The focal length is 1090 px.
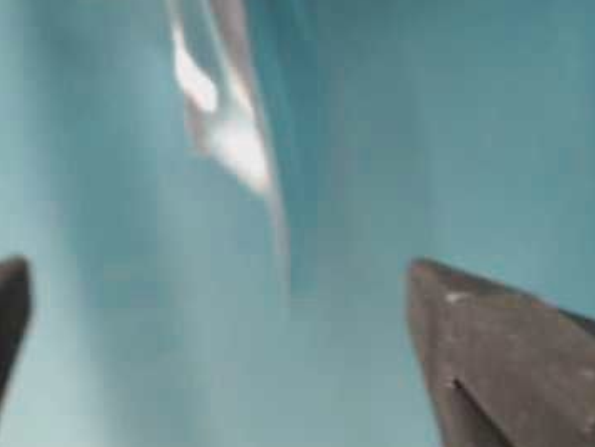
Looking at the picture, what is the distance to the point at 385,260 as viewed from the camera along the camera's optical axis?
0.37 meters

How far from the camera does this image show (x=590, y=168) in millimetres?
367

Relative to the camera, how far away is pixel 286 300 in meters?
0.37

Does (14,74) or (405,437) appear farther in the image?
(405,437)

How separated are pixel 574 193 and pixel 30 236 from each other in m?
0.18

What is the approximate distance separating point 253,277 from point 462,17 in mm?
108

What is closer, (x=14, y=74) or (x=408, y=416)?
(x=14, y=74)

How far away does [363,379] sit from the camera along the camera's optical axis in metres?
0.38

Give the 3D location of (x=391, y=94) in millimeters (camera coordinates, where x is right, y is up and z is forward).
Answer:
(30, 41, 354)

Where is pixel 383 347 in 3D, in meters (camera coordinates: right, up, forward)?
(0.030, -0.043, 0.375)

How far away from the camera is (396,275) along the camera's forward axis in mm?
370

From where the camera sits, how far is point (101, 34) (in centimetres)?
34.0

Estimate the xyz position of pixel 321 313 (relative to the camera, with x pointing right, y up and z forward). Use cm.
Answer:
(0.8, -3.1, 37.0)

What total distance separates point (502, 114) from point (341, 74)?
55 mm

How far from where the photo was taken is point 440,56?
35.2 cm

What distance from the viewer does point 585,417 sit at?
0.10 metres

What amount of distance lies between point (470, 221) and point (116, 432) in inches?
5.55

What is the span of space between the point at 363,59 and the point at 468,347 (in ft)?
0.74

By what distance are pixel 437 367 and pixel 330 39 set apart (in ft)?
0.69

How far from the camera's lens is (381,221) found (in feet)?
1.20
